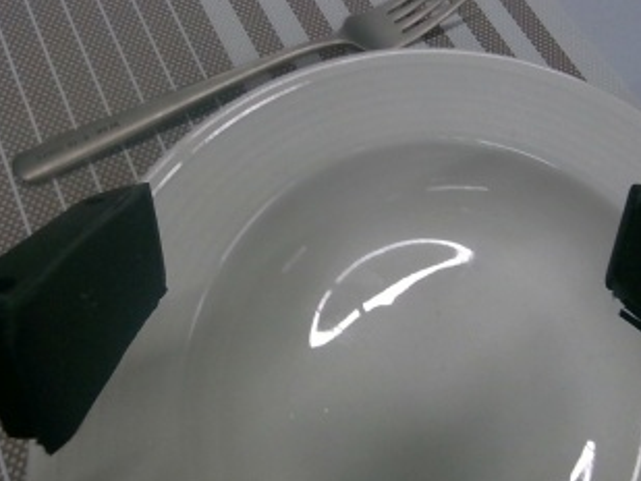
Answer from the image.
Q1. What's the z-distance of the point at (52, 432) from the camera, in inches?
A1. 2.5 in

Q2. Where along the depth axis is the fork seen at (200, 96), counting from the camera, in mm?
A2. 174 mm

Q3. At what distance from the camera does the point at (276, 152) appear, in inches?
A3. 5.3 in

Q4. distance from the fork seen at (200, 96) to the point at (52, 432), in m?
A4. 0.137 m

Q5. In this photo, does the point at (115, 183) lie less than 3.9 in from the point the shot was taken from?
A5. No

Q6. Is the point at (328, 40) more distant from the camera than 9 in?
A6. No

